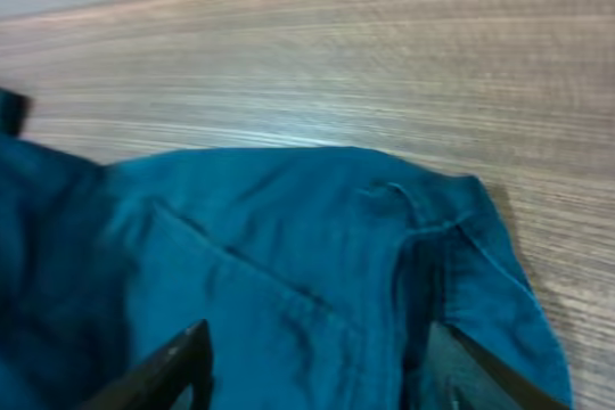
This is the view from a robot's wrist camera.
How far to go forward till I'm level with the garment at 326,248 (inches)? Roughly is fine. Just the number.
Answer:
3
